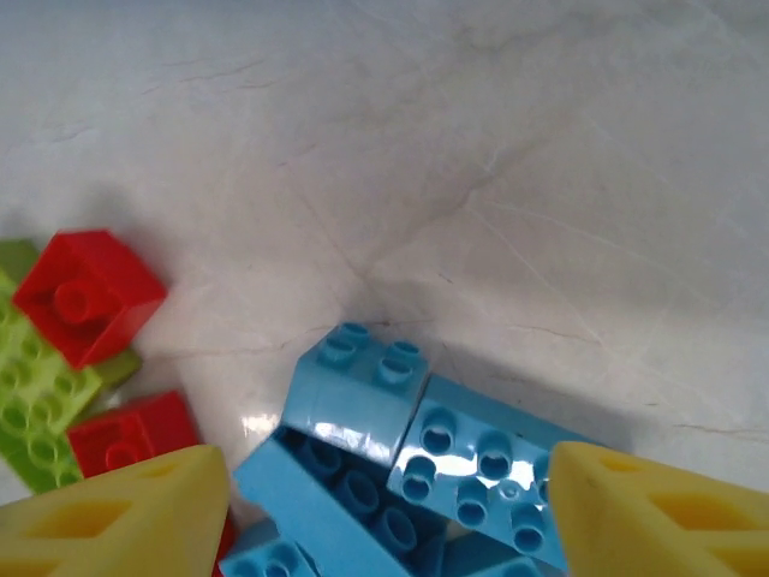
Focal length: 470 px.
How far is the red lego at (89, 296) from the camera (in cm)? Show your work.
Physical span ≈ 3.8 cm
Edge pixels: (45, 249), (130, 339)
Span in pixels = √((130 − 45)² + (339 − 249)²) = 124 px
Depth = focal length × physical span / span in pixels = 470 × 3.8 / 124 = 14.4 cm
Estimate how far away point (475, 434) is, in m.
0.13
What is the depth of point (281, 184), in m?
0.15
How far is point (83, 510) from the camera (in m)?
0.07
